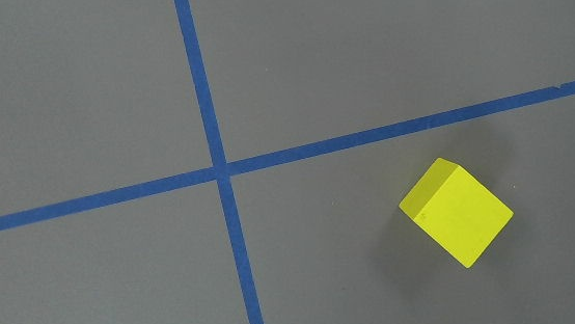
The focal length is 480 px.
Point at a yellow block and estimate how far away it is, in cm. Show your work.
Pixel: (448, 203)
Edges: (420, 179), (491, 240)
Span in pixels = sqrt((491 - 420)^2 + (240 - 179)^2) = 94 px
Physical span ≈ 6.4 cm
Distance from the camera = focal length * physical span / span in pixels = 480 * 6.4 / 94 = 32.7 cm
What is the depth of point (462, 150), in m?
0.37
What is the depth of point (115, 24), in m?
0.35
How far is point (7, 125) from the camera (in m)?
0.34
